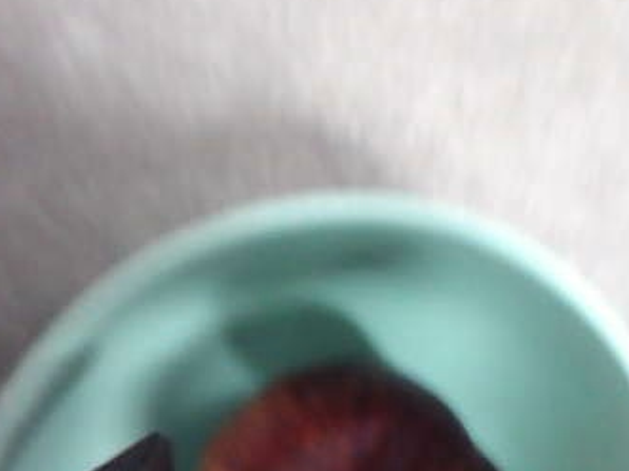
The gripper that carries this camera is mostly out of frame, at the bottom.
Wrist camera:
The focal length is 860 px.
tool tip to the bowl @ (265,291) along axis (mm) = 64
the bowl @ (265,291) horizontal side vs hand = left
